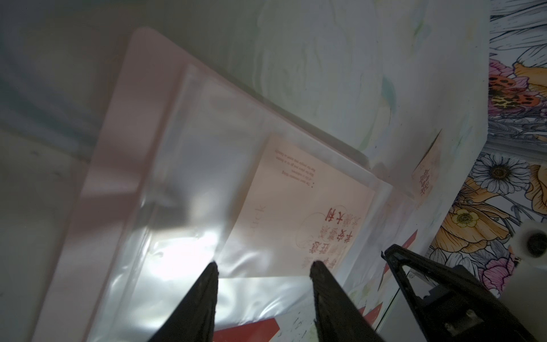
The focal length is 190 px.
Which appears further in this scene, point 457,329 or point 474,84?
point 474,84

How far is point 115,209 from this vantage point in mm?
86

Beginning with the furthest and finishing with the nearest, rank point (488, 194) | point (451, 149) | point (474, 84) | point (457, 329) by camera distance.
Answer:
1. point (488, 194)
2. point (451, 149)
3. point (474, 84)
4. point (457, 329)

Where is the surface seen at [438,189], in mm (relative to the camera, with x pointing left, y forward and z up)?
(-399, 448, -54)

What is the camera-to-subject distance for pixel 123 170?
82 mm

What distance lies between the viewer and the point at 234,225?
12.5 cm

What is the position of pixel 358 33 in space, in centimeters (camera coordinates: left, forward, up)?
(-6.5, 13.7, 8.8)

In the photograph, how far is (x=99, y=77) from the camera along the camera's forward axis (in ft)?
0.226

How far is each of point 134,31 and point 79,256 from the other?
3.57 inches

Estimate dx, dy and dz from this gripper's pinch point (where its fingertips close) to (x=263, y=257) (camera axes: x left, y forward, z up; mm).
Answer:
(3, 51, -15)

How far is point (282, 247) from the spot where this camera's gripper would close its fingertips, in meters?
0.063

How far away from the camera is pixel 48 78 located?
0.205ft

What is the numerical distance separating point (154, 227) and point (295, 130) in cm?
9.7

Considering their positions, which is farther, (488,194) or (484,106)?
(488,194)

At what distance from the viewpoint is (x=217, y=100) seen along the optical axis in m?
0.095

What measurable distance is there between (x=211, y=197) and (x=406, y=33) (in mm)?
212

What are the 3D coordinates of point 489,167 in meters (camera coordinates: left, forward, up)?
(-0.739, 0.638, -0.007)

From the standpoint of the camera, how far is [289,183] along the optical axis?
0.455 ft

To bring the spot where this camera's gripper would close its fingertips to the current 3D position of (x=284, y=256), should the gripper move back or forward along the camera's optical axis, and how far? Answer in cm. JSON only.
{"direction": "forward", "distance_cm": 6.5}

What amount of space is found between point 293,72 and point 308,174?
69 millimetres

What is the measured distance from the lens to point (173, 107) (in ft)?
0.279

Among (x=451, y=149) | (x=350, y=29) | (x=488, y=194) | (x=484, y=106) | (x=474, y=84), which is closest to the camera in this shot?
(x=350, y=29)

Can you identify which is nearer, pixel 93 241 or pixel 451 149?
pixel 93 241

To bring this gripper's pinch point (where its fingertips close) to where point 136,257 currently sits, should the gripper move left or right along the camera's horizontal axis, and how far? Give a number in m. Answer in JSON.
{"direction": "left", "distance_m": 0.067}

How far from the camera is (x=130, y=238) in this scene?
93mm

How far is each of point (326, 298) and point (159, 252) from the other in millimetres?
87
